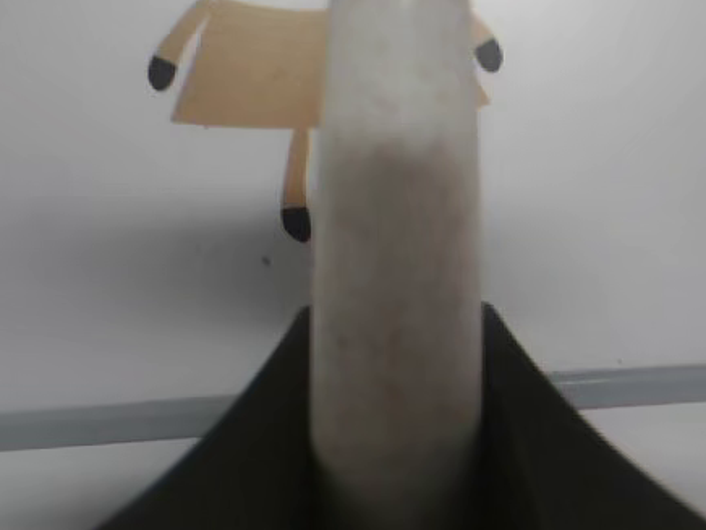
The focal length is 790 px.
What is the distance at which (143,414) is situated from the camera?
0.17m

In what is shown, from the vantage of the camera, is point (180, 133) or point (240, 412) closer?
point (240, 412)

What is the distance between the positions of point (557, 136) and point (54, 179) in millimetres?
98

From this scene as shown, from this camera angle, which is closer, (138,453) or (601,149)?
(601,149)

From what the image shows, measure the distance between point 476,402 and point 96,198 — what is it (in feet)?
0.32

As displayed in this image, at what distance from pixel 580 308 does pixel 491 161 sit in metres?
0.03

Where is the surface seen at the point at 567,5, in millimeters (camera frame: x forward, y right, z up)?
(145, 40, 49)

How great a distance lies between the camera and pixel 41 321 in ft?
0.54

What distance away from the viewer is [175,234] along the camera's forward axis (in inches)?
6.23

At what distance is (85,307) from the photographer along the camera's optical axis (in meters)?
0.16

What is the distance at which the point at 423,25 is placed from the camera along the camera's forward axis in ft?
0.26

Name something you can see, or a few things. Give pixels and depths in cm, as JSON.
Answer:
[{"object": "pale knife handle", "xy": [391, 175], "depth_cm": 7.7}]

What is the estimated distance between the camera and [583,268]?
0.15 metres

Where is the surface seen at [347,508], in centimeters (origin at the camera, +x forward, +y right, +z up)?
(8.4, 0.0, -2.5)

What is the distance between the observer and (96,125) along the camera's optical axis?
155 millimetres

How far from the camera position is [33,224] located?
160 millimetres

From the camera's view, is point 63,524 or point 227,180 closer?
point 227,180

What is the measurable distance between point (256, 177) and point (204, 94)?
0.061 feet
